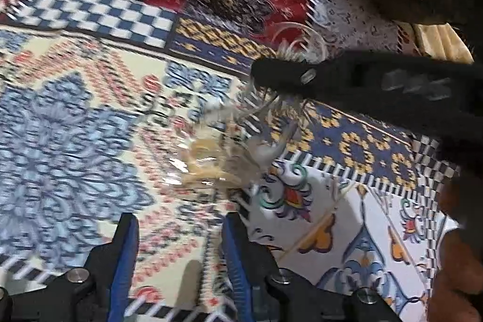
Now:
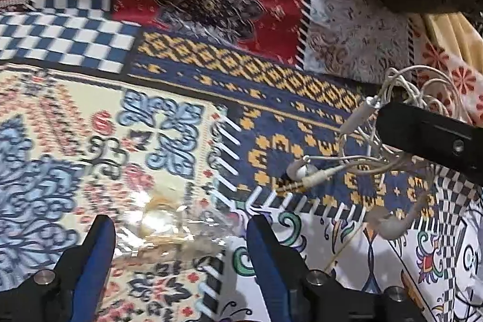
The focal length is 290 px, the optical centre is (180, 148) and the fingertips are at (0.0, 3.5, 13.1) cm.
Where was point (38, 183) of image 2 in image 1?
[98, 126]
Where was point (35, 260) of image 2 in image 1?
[95, 189]
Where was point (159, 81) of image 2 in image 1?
[195, 57]
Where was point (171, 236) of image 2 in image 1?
[210, 172]
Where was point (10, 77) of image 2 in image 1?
[66, 42]
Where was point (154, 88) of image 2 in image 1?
[191, 61]
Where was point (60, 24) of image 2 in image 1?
[106, 3]
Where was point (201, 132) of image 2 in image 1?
[229, 98]
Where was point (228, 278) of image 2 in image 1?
[254, 209]
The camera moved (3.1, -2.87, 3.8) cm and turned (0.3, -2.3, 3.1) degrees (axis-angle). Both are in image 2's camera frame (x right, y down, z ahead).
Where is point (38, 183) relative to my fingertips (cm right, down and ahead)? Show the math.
Same point in image 1: (98, 126)
Lens distortion: too large to triangulate
Depth by eye ≈ 14.0 cm
Right of the camera ≈ -7.6 cm
Down from the camera ≈ 1.8 cm
From the fingertips = (right, down, depth) - fingertips = (-7.6, 1.8, 14.0) - (0.0, 3.5, 13.1) = (-7.6, -1.7, 0.9) cm
Between the fingers? no
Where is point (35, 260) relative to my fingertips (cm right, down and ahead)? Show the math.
Same point in image 1: (95, 189)
Lens distortion: too large to triangulate
Depth by eye ≈ 12.1 cm
Right of the camera ≈ -7.1 cm
Down from the camera ≈ 5.5 cm
From the fingertips = (right, down, depth) - fingertips = (-7.1, 5.5, 12.1) - (0.0, 3.5, 13.1) = (-7.1, 2.0, -1.0) cm
Between the fingers? no
